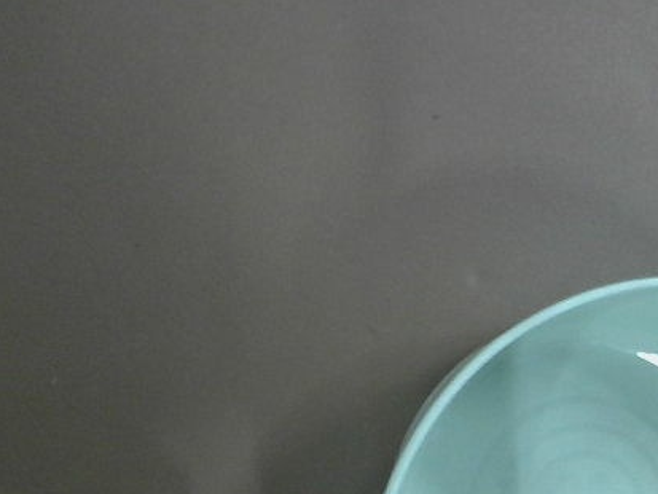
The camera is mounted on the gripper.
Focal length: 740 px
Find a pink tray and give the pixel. Can't see any pink tray.
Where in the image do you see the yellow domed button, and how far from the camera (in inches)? Not in the image.
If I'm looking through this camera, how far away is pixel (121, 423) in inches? 7.0
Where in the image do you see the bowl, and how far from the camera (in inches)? (634, 469), 7.3 inches
